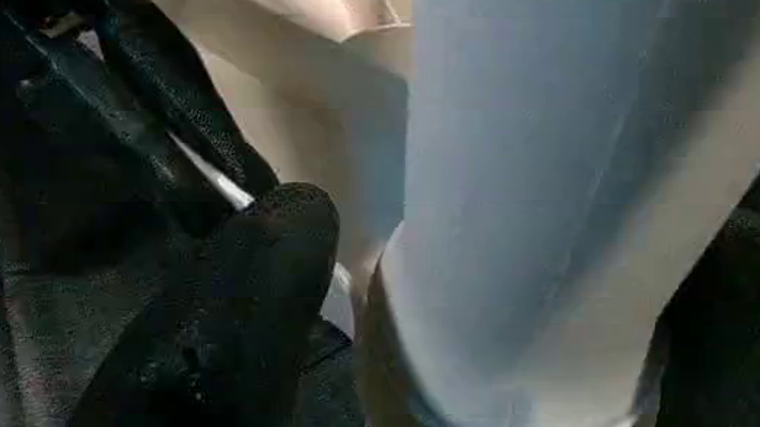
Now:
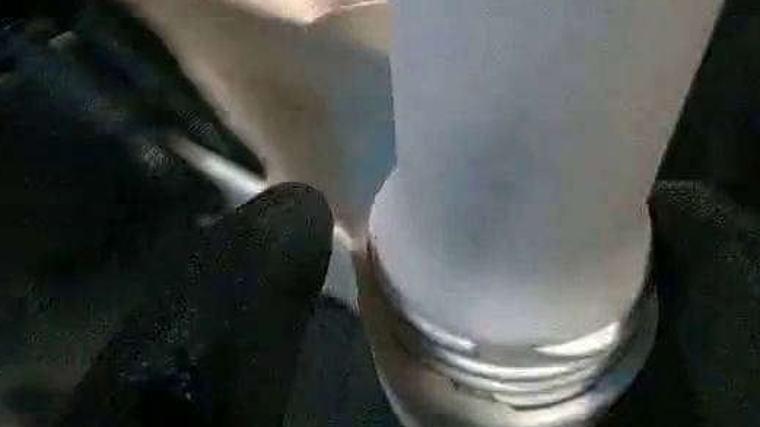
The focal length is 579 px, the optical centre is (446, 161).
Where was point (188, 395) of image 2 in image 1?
on the gripper
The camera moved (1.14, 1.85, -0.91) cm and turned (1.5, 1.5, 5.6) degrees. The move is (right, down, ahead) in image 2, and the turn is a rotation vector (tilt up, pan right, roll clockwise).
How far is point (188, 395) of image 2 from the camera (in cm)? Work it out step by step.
In image 1: it moves with the camera, so can't triangulate
Depth ≈ 5.9 cm
